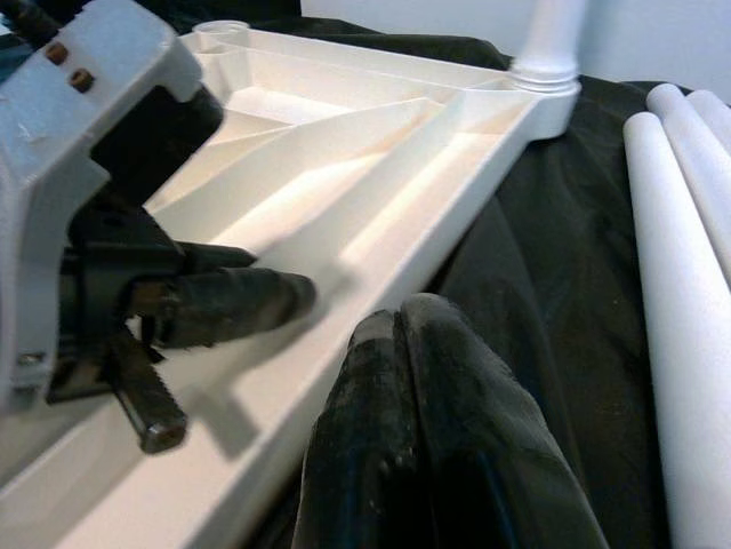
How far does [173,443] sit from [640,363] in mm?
180

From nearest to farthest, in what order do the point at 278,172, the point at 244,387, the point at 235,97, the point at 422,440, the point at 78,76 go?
the point at 422,440 → the point at 78,76 → the point at 244,387 → the point at 278,172 → the point at 235,97

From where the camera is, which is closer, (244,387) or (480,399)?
(480,399)

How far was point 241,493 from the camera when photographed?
5.14 inches

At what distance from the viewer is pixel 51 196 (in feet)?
0.308

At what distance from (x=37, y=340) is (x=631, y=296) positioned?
0.236 m

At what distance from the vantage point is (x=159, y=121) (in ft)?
0.351

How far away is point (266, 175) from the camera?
267 mm

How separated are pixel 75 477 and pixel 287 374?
0.231ft

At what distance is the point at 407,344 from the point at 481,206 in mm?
214

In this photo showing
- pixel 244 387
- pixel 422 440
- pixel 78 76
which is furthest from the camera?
pixel 244 387

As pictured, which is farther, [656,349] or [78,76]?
[656,349]

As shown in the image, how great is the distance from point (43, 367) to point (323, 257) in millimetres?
131

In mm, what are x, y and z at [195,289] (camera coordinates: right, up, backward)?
(-49, -6, -133)

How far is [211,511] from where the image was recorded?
0.124 m

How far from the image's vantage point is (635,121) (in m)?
0.330

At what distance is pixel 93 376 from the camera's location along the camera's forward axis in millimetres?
118

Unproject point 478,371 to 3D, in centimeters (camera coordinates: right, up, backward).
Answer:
(1.6, -1.4, -6.6)

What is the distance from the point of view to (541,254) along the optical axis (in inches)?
9.70

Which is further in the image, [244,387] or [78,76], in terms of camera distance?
[244,387]

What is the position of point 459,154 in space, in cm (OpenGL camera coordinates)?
(6.4, 7.8, -31.7)

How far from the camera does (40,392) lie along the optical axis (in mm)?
109
